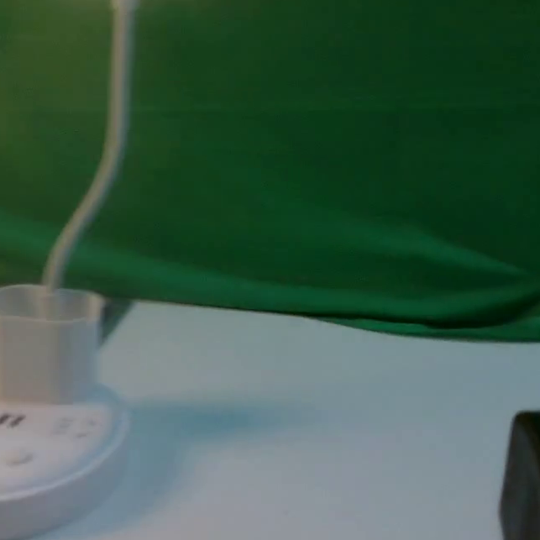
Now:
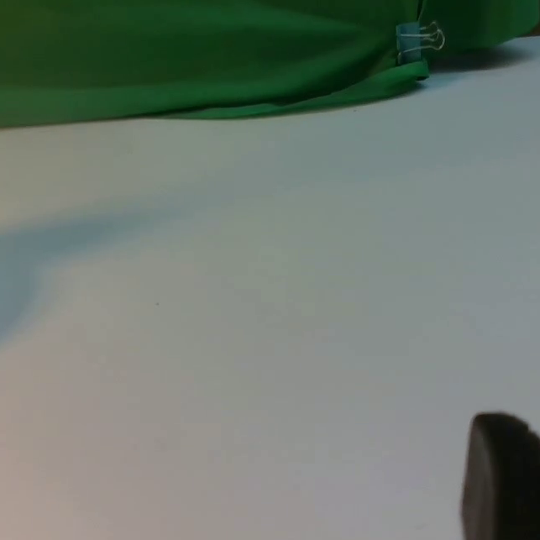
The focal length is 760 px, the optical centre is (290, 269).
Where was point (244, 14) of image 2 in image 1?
[414, 241]
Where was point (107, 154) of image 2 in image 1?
[264, 346]
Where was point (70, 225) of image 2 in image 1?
[220, 412]
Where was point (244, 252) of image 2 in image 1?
[382, 478]
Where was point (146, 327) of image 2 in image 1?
[277, 539]
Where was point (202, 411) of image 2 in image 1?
out of view
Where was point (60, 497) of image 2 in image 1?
out of view
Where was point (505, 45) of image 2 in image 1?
out of view
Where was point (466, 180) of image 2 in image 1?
out of view
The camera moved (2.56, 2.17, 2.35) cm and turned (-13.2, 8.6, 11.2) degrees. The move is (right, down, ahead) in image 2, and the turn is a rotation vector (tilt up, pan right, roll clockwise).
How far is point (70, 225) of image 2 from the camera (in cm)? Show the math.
Same point in image 1: (220, 412)
Lens distortion: small
Without the rotation = (220, 412) rotated by (13.2, -8.6, -11.2) degrees = (118, 259)
Disparity in x = 118 - 70 = 48 px
Pixels from centre = 118 - 290 = -172 px
Depth = (focal length · move right - pixels from centre · move ahead) / disparity = (760 · 2.56 - (-172) · 2.35) / 48 = (1945.6 - (-404.2)) / 48 = 2349.8 / 48 = 49.0 cm
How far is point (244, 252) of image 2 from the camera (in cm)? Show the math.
Same point in image 1: (382, 478)
Lens distortion: small
Without the rotation = (382, 478) rotated by (13.2, -8.6, -11.2) degrees = (287, 288)
Disparity in x = 287 - 244 = 43 px
Pixels from centre = 287 - 290 = -3 px
Depth = (focal length · move right - pixels from centre · move ahead) / disparity = (760 · 2.56 - (-3) · 2.35) / 43 = (1945.6 - (-7.05)) / 43 = 1952.65 / 43 = 45.4 cm
